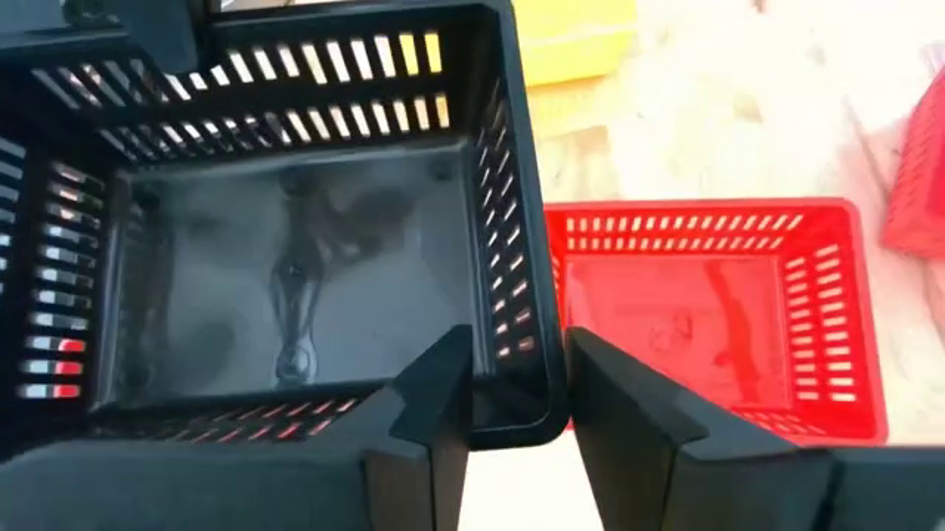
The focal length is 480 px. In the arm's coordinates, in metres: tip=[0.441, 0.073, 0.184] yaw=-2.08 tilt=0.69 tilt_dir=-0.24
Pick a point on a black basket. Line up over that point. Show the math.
Black basket: pixel (270, 207)
Where the gripper would land: (520, 353)
Gap right in the image ~ -0.087 m
Gap up in the image ~ 0.056 m
Image right, in the arm's axes = (cos(yaw), sin(yaw)) = (cos(-2.08), sin(-2.08)) = (-0.487, -0.873)
Image up, in the arm's axes = (-sin(yaw), cos(yaw)) = (0.873, -0.487)
Move = gap right * image right + gap up * image up = -0.087 * (-0.487, -0.873) + 0.056 * (0.873, -0.487) = (0.091, 0.049) m
New position = tip + move = (0.441, 0.073) + (0.091, 0.049) = (0.532, 0.122) m
Distance to move = sqrt(0.091**2 + 0.049**2) = 0.103 m
Lined up before moving (within 0.02 m)? 0.103 >= 0.02, so no
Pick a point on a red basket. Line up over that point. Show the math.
Red basket: pixel (716, 285)
Where the gripper would land: (520, 353)
Gap right in the image ~ 0.092 m
Gap up in the image ~ 0.061 m
Image right, in the arm's axes = (cos(yaw), sin(yaw)) = (cos(-2.08), sin(-2.08)) = (-0.487, -0.873)
Image up, in the arm's axes = (-sin(yaw), cos(yaw)) = (0.873, -0.487)
Move = gap right * image right + gap up * image up = 0.092 * (-0.487, -0.873) + 0.061 * (0.873, -0.487) = (0.008, -0.110) m
New position = tip + move = (0.441, 0.073) + (0.008, -0.110) = (0.449, -0.037) m
Distance to move = sqrt(0.008**2 + (-0.110)**2) = 0.110 m
Lined up before moving (within 0.02 m)? 0.110 >= 0.02, so no
